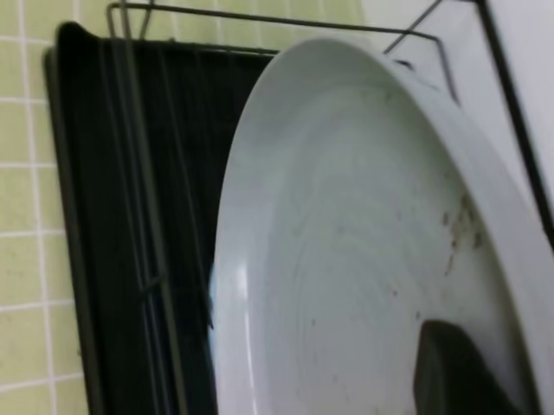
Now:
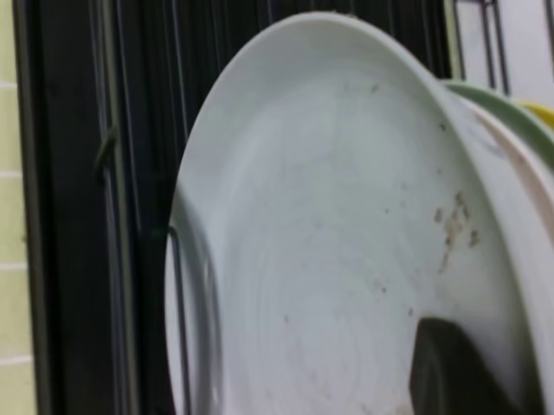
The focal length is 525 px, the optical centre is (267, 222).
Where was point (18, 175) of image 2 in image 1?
[71, 301]
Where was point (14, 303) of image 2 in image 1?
[75, 406]
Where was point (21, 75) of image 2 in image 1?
[69, 224]
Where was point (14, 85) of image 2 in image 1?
[62, 231]
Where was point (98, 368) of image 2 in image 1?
out of view
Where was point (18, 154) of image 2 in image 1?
[71, 285]
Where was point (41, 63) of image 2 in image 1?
[84, 213]
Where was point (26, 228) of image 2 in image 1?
[80, 344]
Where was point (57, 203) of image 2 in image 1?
[103, 320]
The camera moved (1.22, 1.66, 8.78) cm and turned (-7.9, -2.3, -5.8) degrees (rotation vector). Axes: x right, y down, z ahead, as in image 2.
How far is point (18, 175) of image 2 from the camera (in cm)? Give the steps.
Match in image 1: (71, 301)
Lens distortion: small
Without the rotation = (71, 301) rotated by (7.9, 2.3, 5.8) degrees = (93, 209)
Disparity in x = 93 - 18 = 75 px
Pixels from centre = 93 - 267 = -174 px
Depth = (focal length * move right - pixels from centre * move ahead) / disparity = (525 * 1.22 - (-174) * 8.78) / 75 = (640.5 - (-1527.72)) / 75 = 2168.22 / 75 = 28.9 cm
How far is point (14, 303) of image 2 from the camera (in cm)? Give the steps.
Match in image 1: (75, 406)
Lens distortion: small
Without the rotation = (75, 406) rotated by (7.9, 2.3, 5.8) degrees = (92, 308)
Disparity in x = 92 - 14 = 78 px
Pixels from centre = 92 - 267 = -175 px
Depth = (focal length * move right - pixels from centre * move ahead) / disparity = (525 * 1.22 - (-175) * 8.78) / 78 = (640.5 - (-1536.5)) / 78 = 2177 / 78 = 27.9 cm
